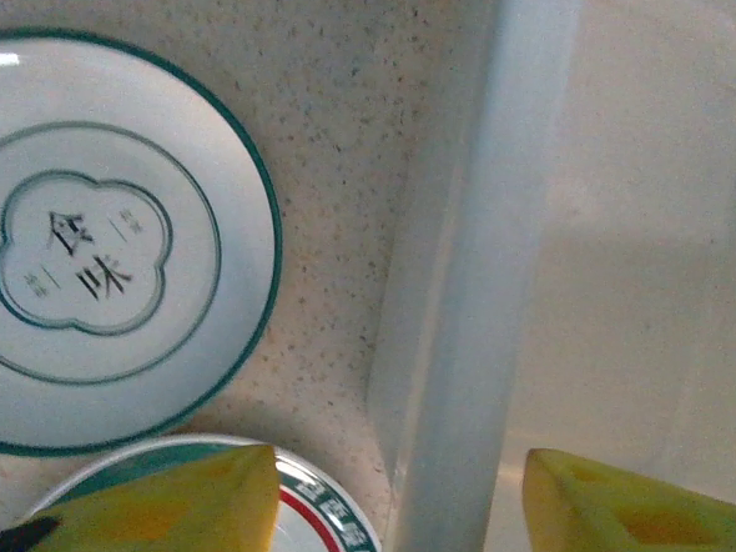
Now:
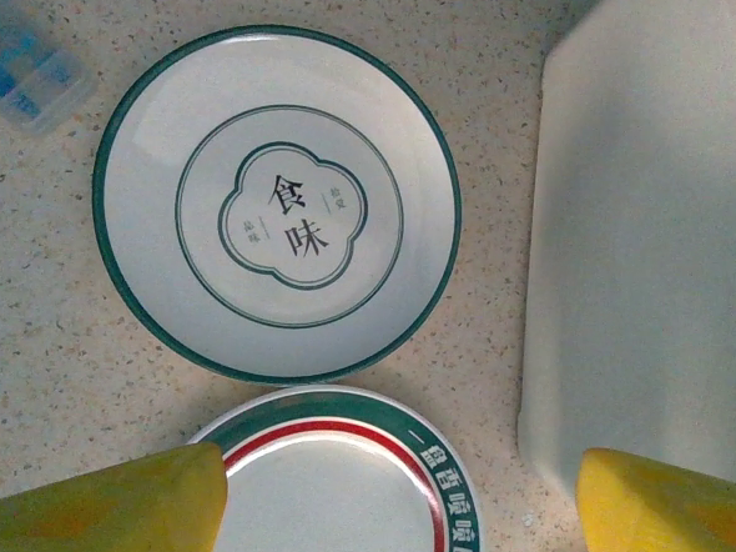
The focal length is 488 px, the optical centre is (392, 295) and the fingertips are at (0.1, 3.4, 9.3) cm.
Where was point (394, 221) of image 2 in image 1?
[207, 232]
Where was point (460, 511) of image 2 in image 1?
[357, 542]
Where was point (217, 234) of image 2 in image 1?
out of view
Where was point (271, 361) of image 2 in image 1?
[89, 427]
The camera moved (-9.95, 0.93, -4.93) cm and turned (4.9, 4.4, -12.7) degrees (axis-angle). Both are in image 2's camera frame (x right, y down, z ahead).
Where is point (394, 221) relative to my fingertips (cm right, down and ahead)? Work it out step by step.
Same point in image 1: (207, 232)
Lens distortion: small
Without the rotation = (207, 232) rotated by (-4.9, -4.4, 12.7) degrees = (180, 228)
Disparity in x = 180 − 394 = -214 px
Pixels from centre = 180 − 392 = -212 px
Depth = (focal length × move right − pixels from centre × move ahead) ÷ disparity = (488 × (-9.95) − (-212) × (-4.93)) ÷ (-214) = (-4855.6 − 1045.16) ÷ (-214) = -5900.76 ÷ (-214) = 27.6 cm
Right of the camera = (x − centre x) × depth ÷ focal length = (394 − 392) × 27.6 ÷ 488 = 0.1 cm
Down from the camera = (y − centre y) × depth ÷ focal length = (221 − 295) × 27.6 ÷ 488 = -4.2 cm
From the fingertips = (right, down, depth) − fingertips = (0.1, -4.2, 27.6) − (0.1, 3.4, 9.3) = (0.0, -7.6, 18.3) cm
If I closed now, would that point be between the fingertips? no
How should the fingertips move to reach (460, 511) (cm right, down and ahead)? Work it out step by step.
Same point in image 1: (357, 542)
Lens distortion: small
Without the rotation = (357, 542) rotated by (-4.9, -4.4, 12.7) degrees = (255, 581)
Disparity in x = 255 − 460 = -205 px
Pixels from centre = 255 − 392 = -137 px
Depth = (focal length × move right − pixels from centre × move ahead) ÷ disparity = (488 × (-9.95) − (-137) × (-4.93)) ÷ (-205) = (-4855.6 − 675.41) ÷ (-205) = -5531.01 ÷ (-205) = 27.0 cm
Right of the camera ≈ 3.8 cm
Down from the camera ≈ 12.1 cm
From the fingertips = (right, down, depth) − fingertips = (3.8, 12.1, 27.0) − (0.1, 3.4, 9.3) = (3.7, 8.7, 17.7) cm
If I closed now, would that point be between the fingertips? no
